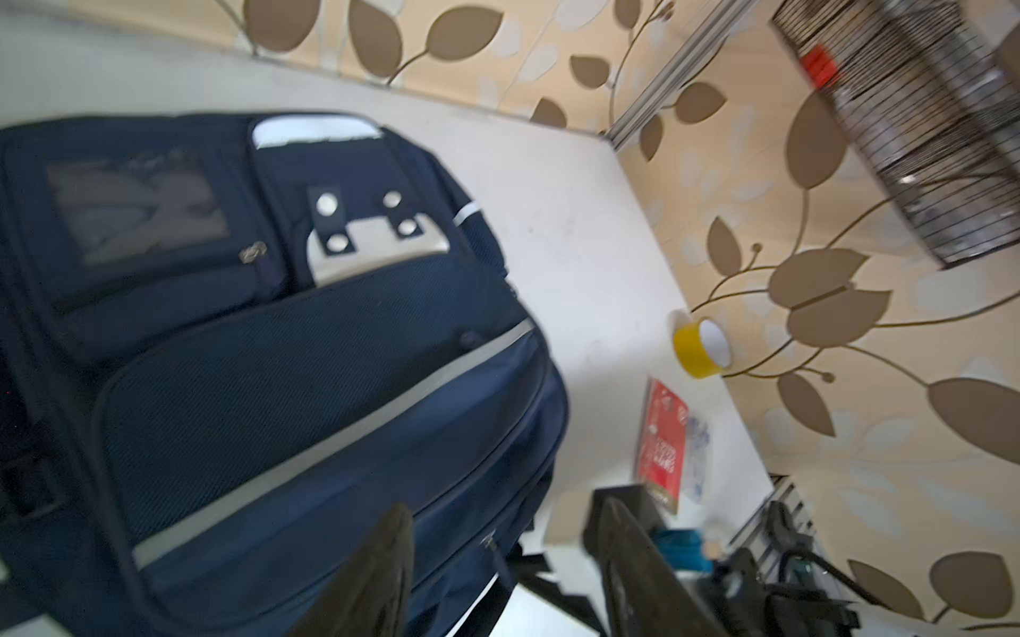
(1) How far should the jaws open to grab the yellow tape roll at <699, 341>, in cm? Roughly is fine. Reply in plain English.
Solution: Side to side, the width of the yellow tape roll at <699, 341> is about 9 centimeters.
